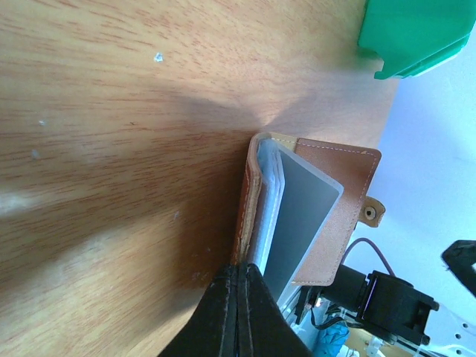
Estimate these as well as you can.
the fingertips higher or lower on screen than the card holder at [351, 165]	lower
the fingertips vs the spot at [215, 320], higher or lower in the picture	higher
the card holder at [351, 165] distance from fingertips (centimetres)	11.9
